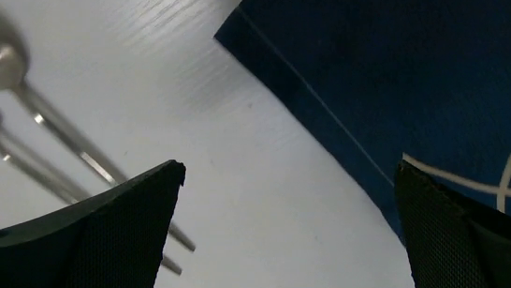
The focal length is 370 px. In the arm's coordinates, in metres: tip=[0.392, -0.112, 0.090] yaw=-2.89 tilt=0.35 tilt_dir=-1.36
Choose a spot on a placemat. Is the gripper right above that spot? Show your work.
Placemat: pixel (449, 19)
Going straight down, the gripper lands at: (287, 91)
Error right in the picture ≈ 0.081 m
Error up in the picture ≈ 0.044 m
Picture right, in the arm's axes = (cos(yaw), sin(yaw)) = (cos(-2.89), sin(-2.89)) = (-0.969, -0.249)
Picture up, in the arm's axes = (-sin(yaw), cos(yaw)) = (0.249, -0.969)
Move = error right × picture right + error up × picture up = 0.081 × (-0.969, -0.249) + 0.044 × (0.249, -0.969) = (-0.068, -0.063) m
Goal = tip + move = (0.392, -0.112) + (-0.068, -0.063) = (0.324, -0.175) m
Length of the move = √((-0.068)² + (-0.063)²) = 0.093 m
Lined up (within 0.02 m)? 0.093 ≥ 0.02, so no
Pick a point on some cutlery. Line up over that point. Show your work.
Cutlery: pixel (56, 130)
Going straight down, the gripper lands at: (287, 91)
Error right in the picture ≈ -0.145 m
Error up in the picture ≈ -0.029 m
Picture right, in the arm's axes = (cos(yaw), sin(yaw)) = (cos(-2.89), sin(-2.89)) = (-0.969, -0.249)
Picture up, in the arm's axes = (-sin(yaw), cos(yaw)) = (0.249, -0.969)
Move = error right × picture right + error up × picture up = -0.145 × (-0.969, -0.249) + (-0.029) × (0.249, -0.969) = (0.133, 0.064) m
Goal = tip + move = (0.392, -0.112) + (0.133, 0.064) = (0.525, -0.048) m
Length of the move = √(0.133² + 0.064²) = 0.148 m
Already lined up (within 0.02 m)? 0.148 ≥ 0.02, so no
